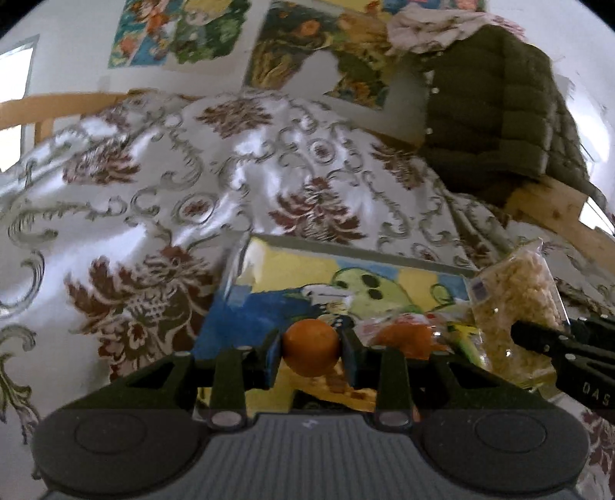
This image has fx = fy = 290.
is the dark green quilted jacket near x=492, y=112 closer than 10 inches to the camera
No.

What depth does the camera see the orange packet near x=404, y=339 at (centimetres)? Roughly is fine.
23 centimetres.

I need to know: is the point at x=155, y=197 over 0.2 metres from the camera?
Yes.

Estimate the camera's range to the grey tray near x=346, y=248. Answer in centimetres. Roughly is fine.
37 centimetres.

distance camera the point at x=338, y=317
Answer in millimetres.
263 millimetres.

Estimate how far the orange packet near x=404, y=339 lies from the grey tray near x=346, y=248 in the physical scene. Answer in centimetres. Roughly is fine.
17 centimetres.

